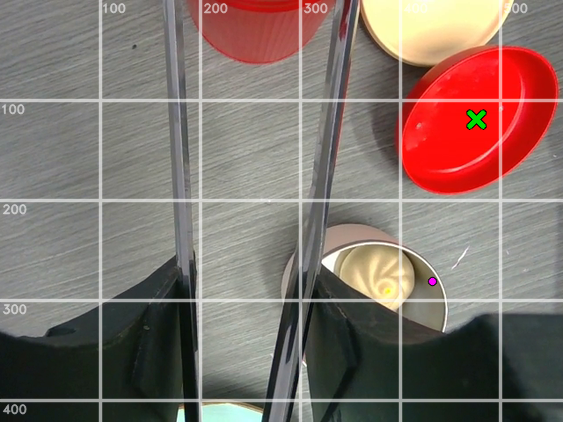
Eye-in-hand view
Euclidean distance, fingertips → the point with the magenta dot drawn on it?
18.9 cm

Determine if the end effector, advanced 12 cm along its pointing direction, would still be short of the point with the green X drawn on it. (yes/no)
yes

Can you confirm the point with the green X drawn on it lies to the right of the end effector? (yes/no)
yes

